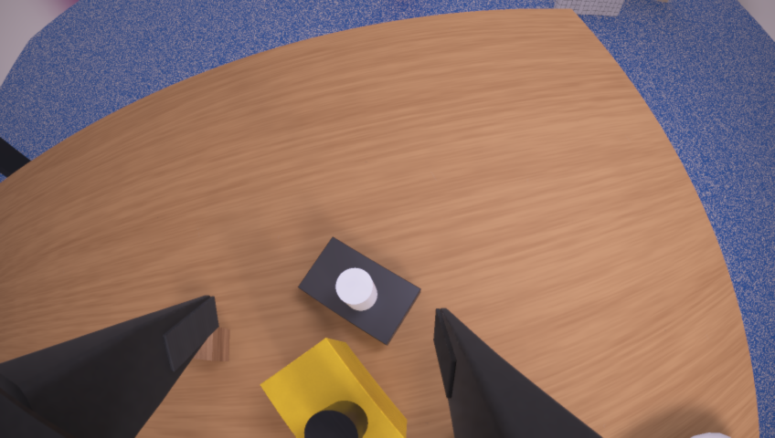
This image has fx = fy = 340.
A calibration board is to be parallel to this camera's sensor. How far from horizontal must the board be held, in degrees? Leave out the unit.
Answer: 23
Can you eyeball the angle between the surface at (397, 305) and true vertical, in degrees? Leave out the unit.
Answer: 90
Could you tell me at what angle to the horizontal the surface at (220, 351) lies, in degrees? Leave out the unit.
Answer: 90
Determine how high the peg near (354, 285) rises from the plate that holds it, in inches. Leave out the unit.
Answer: 1
